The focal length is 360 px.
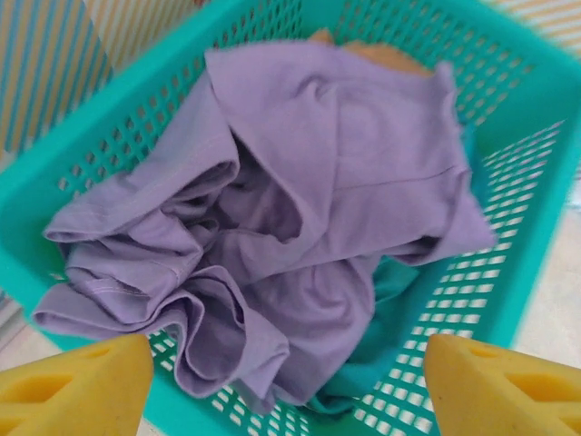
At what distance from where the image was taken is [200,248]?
0.186m

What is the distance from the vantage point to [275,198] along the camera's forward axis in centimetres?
21.0

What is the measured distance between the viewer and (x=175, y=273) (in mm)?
170

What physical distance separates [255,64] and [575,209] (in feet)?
1.131

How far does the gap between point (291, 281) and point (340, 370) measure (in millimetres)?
63

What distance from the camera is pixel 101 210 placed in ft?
0.613

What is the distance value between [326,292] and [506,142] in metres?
0.210

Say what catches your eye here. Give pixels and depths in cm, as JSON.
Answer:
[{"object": "teal basket", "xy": [514, 118], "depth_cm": 29.4}]

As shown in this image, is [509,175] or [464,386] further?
[509,175]

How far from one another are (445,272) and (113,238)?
0.680 feet

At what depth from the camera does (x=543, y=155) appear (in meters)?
0.248

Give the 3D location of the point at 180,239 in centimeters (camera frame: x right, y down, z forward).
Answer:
(-5.5, 1.0, 18.5)

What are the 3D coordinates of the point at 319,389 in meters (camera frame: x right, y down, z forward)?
(0.021, 0.107, 0.223)

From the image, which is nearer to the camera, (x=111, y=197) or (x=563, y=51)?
(x=111, y=197)

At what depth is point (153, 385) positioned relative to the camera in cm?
15.2

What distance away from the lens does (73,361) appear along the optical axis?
0.074m

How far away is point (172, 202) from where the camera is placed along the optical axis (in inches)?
7.47

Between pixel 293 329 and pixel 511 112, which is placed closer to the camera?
pixel 293 329
